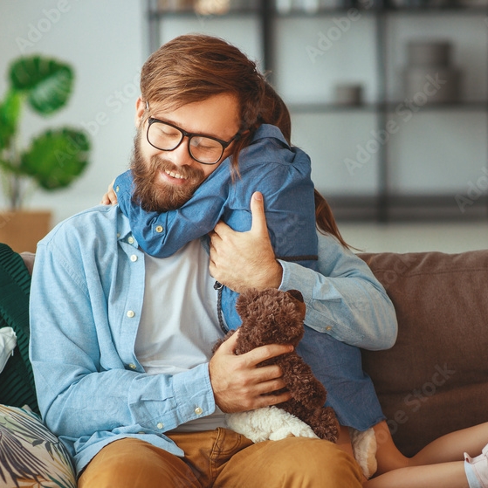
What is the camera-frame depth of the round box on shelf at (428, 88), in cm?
484.8
